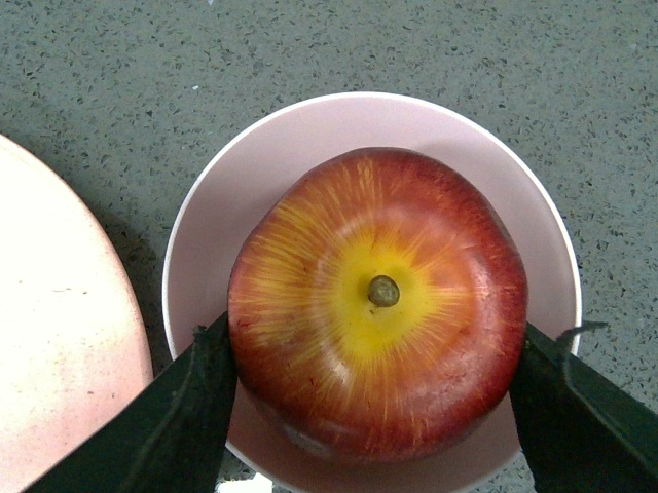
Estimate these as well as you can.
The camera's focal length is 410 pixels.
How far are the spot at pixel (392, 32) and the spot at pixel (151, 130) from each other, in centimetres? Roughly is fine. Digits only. 12
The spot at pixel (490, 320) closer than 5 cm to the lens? No.
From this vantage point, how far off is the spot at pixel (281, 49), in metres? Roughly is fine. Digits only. 0.19
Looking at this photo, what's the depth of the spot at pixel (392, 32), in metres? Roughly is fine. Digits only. 0.19
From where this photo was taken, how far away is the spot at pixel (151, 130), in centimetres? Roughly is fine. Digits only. 17
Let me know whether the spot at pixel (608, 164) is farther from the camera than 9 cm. Yes.
